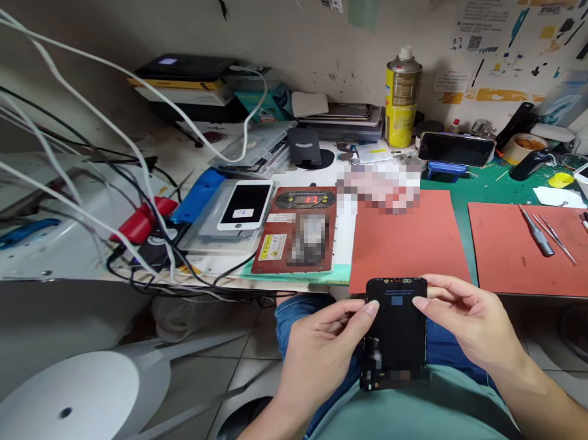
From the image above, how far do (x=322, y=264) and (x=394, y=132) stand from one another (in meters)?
0.401

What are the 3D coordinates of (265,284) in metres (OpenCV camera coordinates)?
(-0.042, 0.146, 0.423)

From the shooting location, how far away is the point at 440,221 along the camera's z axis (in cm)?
31.3

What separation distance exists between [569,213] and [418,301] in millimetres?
397

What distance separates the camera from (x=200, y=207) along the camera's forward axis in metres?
0.471

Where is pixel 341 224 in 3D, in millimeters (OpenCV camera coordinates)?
(80, 11, 395)

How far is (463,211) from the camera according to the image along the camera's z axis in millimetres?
310

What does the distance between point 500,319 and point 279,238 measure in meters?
0.309

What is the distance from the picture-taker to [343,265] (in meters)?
0.346

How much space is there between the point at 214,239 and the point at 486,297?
1.389 ft

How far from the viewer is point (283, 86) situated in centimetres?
51.4

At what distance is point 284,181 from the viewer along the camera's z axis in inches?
18.76

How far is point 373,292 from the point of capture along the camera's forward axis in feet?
0.730

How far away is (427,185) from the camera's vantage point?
36.3cm

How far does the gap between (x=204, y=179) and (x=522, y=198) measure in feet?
2.058

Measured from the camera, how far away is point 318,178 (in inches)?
17.96

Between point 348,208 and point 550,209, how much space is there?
16.17 inches

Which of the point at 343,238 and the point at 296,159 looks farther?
the point at 296,159

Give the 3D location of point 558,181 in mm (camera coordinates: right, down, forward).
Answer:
(526, -112, 250)

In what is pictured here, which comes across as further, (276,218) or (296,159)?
(296,159)
